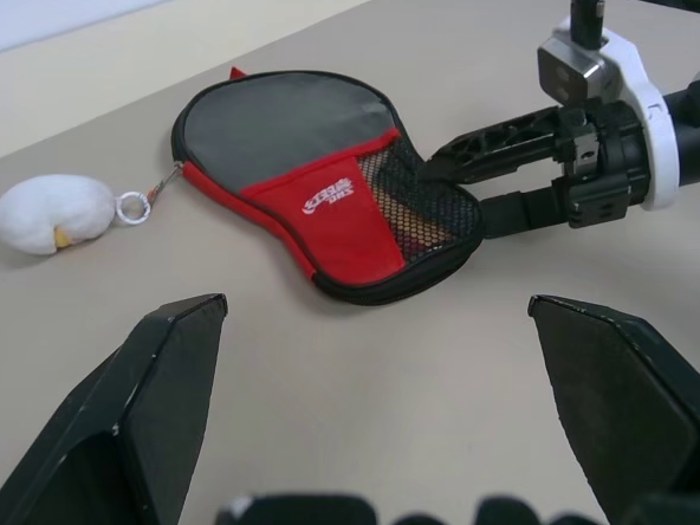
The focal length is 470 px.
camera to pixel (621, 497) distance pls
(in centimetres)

7.1

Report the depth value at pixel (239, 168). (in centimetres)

32.9

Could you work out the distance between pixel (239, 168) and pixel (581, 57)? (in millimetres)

220

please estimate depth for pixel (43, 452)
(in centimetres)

5.6

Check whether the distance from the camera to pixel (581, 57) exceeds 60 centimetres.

no

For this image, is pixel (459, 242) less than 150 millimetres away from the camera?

no

